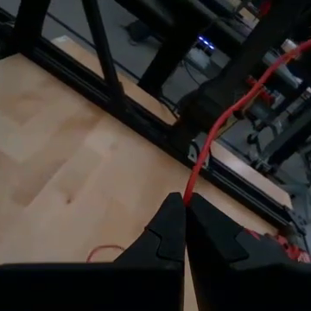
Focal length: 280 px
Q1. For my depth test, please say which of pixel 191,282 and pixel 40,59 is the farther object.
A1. pixel 40,59

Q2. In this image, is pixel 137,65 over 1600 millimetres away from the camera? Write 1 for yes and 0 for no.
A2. 1

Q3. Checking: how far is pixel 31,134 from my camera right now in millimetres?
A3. 421

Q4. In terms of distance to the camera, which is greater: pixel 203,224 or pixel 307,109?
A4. pixel 307,109

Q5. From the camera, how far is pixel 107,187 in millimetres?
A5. 434

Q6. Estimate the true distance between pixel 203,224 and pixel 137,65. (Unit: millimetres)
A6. 2818

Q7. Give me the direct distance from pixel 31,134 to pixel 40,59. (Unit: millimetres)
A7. 200

